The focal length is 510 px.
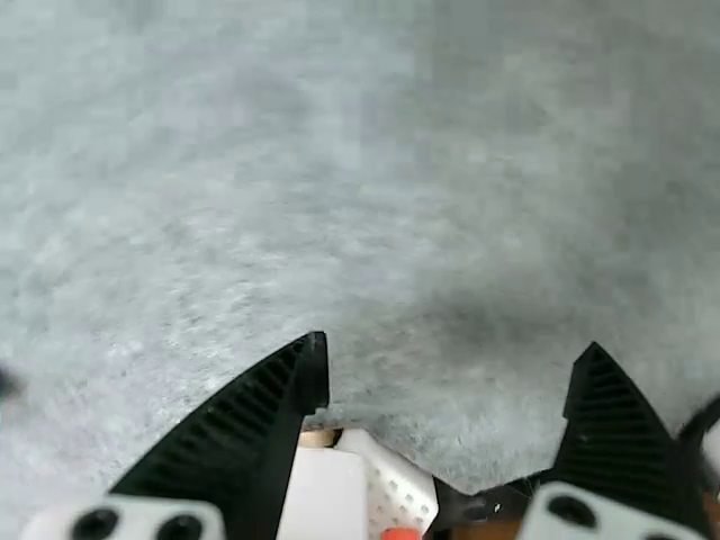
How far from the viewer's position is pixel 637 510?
74mm

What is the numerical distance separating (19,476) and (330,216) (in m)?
0.21

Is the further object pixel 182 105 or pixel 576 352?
pixel 576 352

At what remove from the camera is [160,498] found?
0.08 metres

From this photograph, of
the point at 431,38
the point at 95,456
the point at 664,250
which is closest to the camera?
the point at 431,38

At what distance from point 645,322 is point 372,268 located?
0.11m

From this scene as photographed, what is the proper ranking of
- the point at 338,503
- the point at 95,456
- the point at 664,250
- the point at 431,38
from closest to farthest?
1. the point at 431,38
2. the point at 664,250
3. the point at 338,503
4. the point at 95,456

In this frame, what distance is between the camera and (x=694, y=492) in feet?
0.25

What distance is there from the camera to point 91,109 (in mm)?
162

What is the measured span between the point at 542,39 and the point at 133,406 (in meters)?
0.21

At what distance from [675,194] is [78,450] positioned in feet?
0.88

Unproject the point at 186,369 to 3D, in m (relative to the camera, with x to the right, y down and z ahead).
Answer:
(-0.067, 0.043, 0.212)

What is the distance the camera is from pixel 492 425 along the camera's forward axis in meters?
0.22

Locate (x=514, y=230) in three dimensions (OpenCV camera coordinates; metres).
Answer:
(0.058, -0.012, 0.178)

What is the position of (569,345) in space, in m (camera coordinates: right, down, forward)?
(0.087, 0.032, 0.202)

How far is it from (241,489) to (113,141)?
0.13 m

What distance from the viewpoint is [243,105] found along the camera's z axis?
160 millimetres

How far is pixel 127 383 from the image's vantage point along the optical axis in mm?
217

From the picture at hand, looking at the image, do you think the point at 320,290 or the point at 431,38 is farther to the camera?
the point at 320,290

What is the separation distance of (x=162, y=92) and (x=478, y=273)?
12.3 cm

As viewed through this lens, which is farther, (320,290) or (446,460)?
(446,460)

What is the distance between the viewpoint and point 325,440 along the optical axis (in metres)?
0.22

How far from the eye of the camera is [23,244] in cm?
18.6
